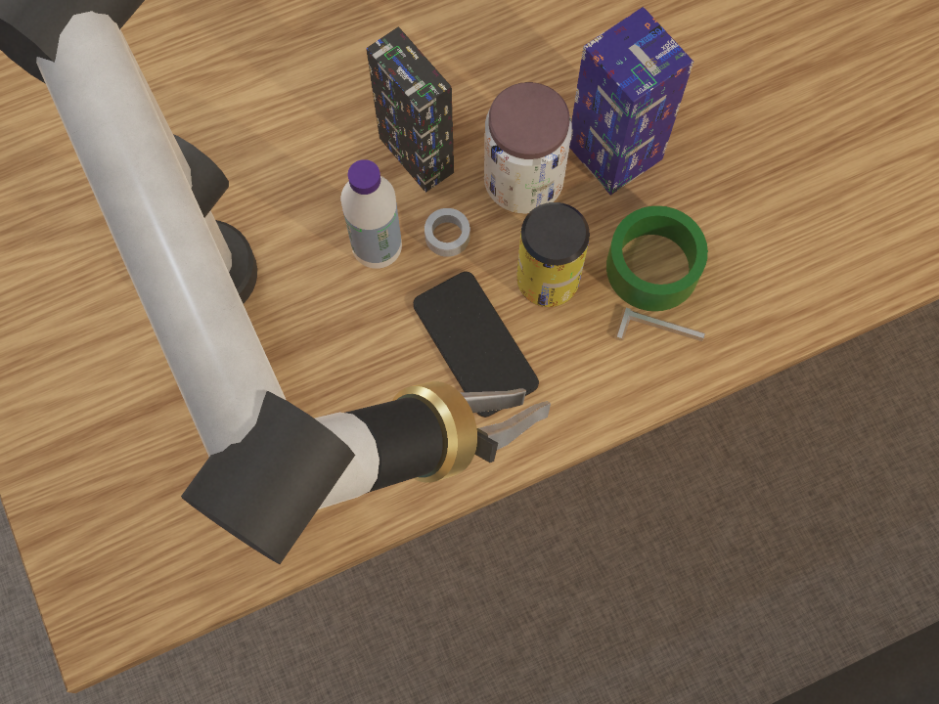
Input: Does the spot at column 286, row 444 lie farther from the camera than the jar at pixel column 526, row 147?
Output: no
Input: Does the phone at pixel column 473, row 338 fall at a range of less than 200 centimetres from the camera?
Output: yes
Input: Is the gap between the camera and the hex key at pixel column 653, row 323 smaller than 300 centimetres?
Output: yes
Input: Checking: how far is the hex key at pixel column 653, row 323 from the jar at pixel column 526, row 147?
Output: A string stretched from the hex key at pixel column 653, row 323 to the jar at pixel column 526, row 147 would measure 23 centimetres.
